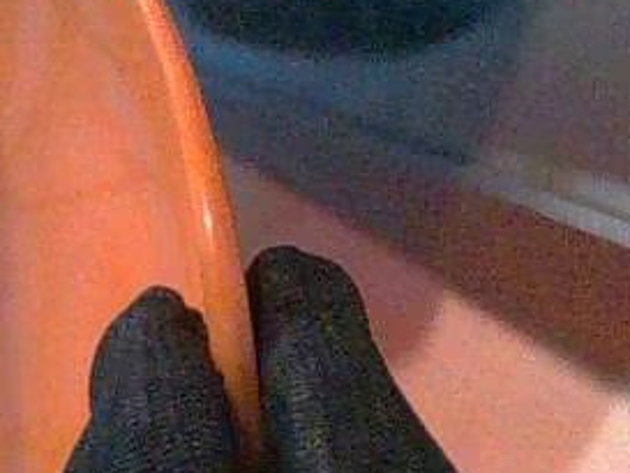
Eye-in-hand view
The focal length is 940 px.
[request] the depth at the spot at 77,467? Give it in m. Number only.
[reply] 0.07
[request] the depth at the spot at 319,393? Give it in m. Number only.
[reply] 0.07
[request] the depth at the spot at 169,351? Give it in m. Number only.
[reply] 0.08
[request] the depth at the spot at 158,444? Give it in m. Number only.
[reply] 0.07
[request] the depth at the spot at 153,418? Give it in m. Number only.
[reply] 0.07
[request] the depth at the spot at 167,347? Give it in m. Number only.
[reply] 0.08
